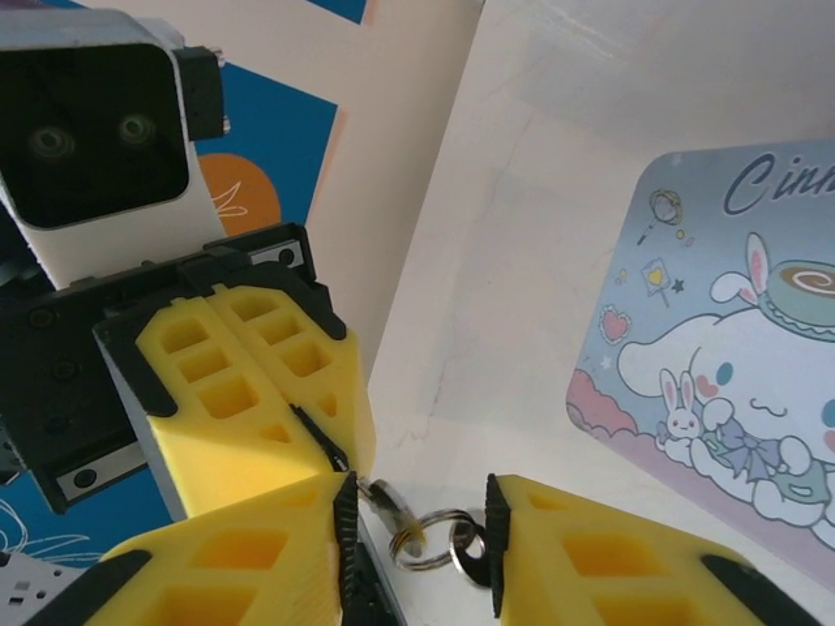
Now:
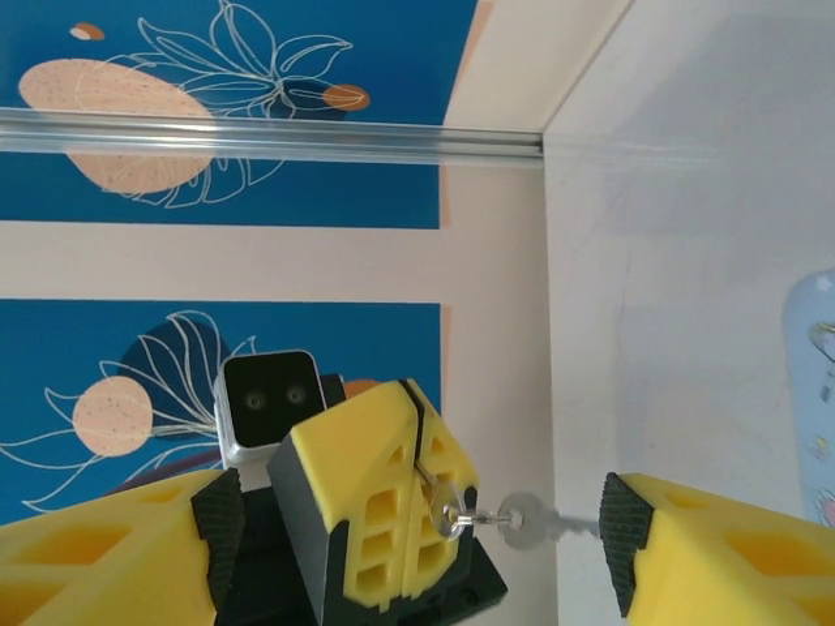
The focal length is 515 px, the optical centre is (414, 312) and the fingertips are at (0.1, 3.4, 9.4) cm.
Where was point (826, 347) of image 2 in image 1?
[657, 207]
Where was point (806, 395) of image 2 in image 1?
[628, 240]
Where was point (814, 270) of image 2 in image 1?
[675, 150]
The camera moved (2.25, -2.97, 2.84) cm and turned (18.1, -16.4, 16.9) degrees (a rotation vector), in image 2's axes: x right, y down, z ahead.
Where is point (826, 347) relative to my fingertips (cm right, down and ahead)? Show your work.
Same point in image 1: (657, 207)
Lens distortion: small
Without the rotation = (657, 207) rotated by (-18.1, 16.4, -16.9) degrees = (829, 266)
Shift in y = 266 - 347 = -81 px
Pixels from centre = 266 - 312 = -46 px
Depth = (focal length × move down - pixels from centre × move ahead) / shift = (515 × (-2.97) - (-46) × 2.84) / (-81) = (-1529.55 - (-130.64)) / (-81) = -1398.91 / (-81) = 17.3 cm
Right of the camera ≈ 14.0 cm
Down from the camera ≈ 1.2 cm
Offset = (right, down, depth) - fingertips = (14.0, 1.2, 17.3) - (0.1, 3.4, 9.4) = (13.9, -2.2, 7.9) cm
Between the fingers? no
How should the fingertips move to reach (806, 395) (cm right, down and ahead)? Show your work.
Same point in image 1: (628, 240)
Lens distortion: small
Without the rotation = (628, 240) rotated by (-18.1, 16.4, -16.9) degrees = (811, 311)
Shift in y = 311 - 395 = -84 px
Pixels from centre = 311 - 312 = -1 px
Depth = (focal length × move down - pixels from centre × move ahead) / shift = (515 × (-2.97) - (-1) × 2.84) / (-84) = (-1529.55 - (-2.84)) / (-84) = -1526.71 / (-84) = 18.2 cm
Right of the camera ≈ 14.1 cm
Down from the camera ≈ 3.0 cm
Offset = (right, down, depth) - fingertips = (14.1, 3.0, 18.2) - (0.1, 3.4, 9.4) = (14.0, -0.4, 8.8) cm
Between the fingers? no
